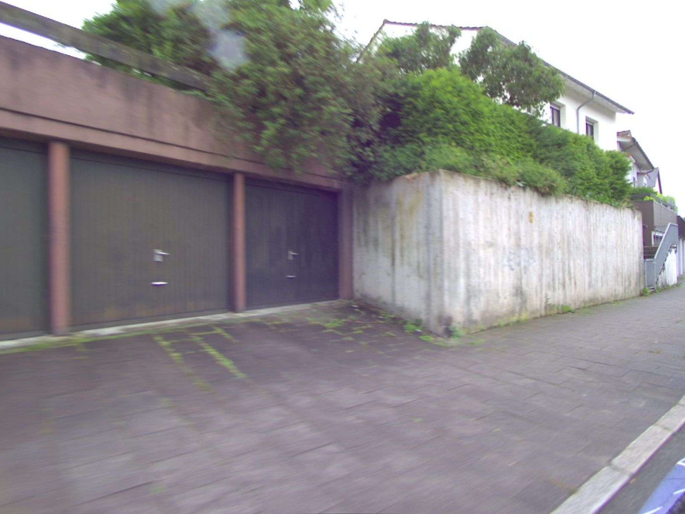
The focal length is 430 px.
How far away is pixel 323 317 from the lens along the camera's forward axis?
23.4 feet

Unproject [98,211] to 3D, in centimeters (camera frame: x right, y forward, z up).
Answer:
(-322, 566, 57)

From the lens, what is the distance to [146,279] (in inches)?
239

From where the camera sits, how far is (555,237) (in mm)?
9466

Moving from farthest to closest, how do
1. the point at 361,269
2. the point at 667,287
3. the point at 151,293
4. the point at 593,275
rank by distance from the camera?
the point at 667,287, the point at 593,275, the point at 361,269, the point at 151,293

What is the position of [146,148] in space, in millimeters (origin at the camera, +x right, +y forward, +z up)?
(-2687, 5873, 1433)

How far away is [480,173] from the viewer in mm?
7953

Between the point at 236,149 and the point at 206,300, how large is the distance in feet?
7.78

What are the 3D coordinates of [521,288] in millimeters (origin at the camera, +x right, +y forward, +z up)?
(3581, 8445, -602)

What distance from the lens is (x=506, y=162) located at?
925cm

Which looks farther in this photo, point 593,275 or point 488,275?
point 593,275

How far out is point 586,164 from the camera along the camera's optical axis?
11.8m

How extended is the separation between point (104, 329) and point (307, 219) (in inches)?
161

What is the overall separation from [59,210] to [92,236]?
53 cm

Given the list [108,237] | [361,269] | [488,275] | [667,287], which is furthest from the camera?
[667,287]

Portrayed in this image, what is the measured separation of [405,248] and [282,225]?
7.63 feet

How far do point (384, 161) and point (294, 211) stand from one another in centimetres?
196

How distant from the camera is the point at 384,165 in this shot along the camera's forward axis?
26.5 feet

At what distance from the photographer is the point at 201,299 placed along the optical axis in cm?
671

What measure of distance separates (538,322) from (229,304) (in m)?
5.91

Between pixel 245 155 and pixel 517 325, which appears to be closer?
pixel 245 155

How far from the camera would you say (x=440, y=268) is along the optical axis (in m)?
6.93

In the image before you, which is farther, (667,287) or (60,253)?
(667,287)
